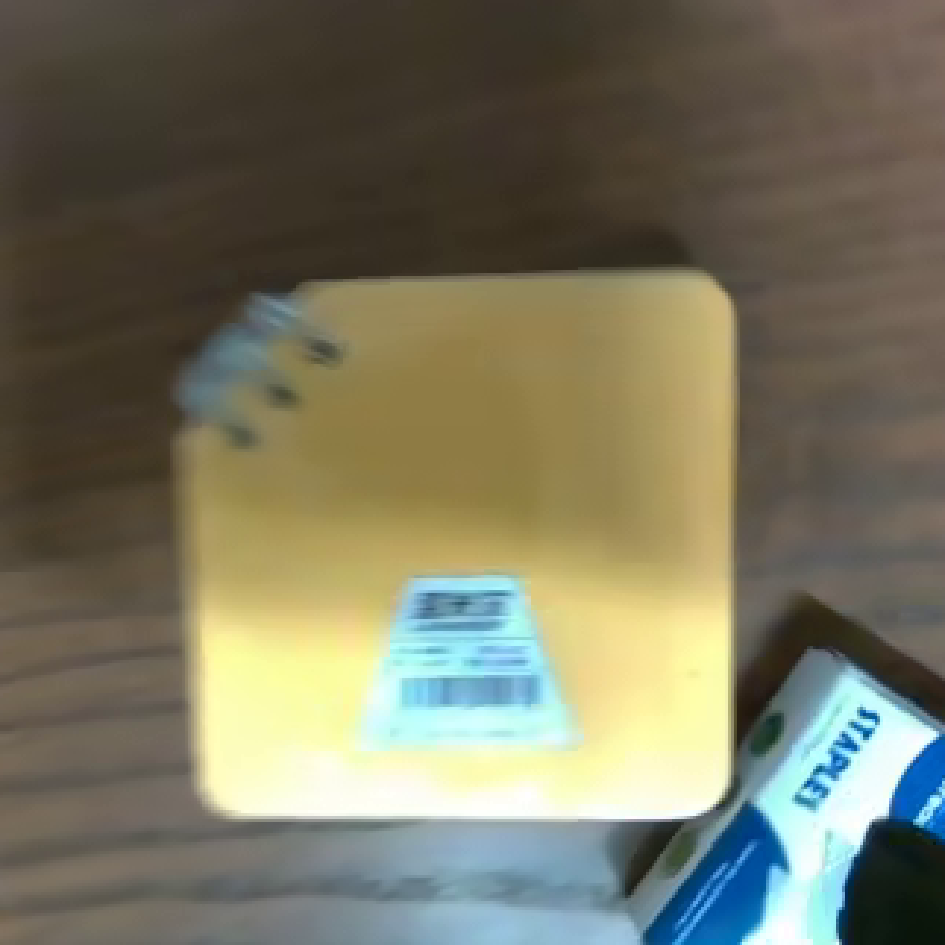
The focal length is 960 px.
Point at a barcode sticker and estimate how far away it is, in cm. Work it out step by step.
Location: (465, 691)
Edges: (469, 579), (469, 746)
Span in the image = 746 - 579 = 167 px
Physical span ≈ 2.6 cm
Distance = focal length × physical span / span in the image = 960 × 2.6 / 167 = 14.9 cm
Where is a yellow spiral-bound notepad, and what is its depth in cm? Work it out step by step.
Location: (459, 438)
Edges: (180, 544), (729, 544)
Span in the image = 729 - 180 = 549 px
Physical span ≈ 8.0 cm
Distance = focal length × physical span / span in the image = 960 × 8.0 / 549 = 14.0 cm
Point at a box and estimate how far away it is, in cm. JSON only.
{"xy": [849, 761], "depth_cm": 13.5}
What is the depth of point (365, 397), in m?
0.136
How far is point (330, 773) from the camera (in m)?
0.146
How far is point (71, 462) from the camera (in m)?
0.157
